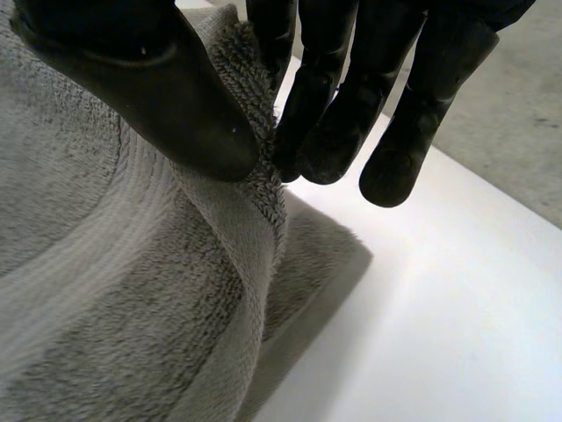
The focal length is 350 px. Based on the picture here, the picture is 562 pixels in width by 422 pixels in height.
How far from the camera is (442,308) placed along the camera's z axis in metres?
0.260

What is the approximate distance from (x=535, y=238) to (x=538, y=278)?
0.335ft

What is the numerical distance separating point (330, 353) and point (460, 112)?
47.2cm

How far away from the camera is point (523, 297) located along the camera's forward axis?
314 mm

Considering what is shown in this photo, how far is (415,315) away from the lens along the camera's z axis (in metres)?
0.244

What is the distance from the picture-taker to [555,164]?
0.479m

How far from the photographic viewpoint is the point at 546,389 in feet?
0.779

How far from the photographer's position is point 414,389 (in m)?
0.199

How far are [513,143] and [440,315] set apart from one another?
0.374m

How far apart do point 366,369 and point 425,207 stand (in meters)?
0.236

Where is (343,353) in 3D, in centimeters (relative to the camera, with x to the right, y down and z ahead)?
(3.8, 8.5, 20.1)

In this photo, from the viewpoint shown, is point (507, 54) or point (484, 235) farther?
point (507, 54)

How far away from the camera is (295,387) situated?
0.178 m

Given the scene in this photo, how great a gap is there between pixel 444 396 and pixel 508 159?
1.420 feet

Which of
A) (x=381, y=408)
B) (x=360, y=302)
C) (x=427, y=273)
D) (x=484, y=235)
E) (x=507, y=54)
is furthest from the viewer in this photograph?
(x=507, y=54)

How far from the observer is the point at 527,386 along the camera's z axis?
0.764ft

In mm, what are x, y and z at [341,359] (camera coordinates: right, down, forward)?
(36, 87, 198)

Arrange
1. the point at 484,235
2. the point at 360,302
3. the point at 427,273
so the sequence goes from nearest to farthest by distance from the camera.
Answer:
the point at 360,302
the point at 427,273
the point at 484,235

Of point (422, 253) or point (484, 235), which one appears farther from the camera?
point (484, 235)

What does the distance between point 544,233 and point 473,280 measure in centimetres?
24.3

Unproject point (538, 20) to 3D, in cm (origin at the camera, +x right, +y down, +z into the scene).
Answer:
(33.5, -24.0, 44.1)

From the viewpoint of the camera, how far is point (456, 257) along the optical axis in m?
0.322

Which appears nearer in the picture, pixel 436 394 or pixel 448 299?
pixel 436 394
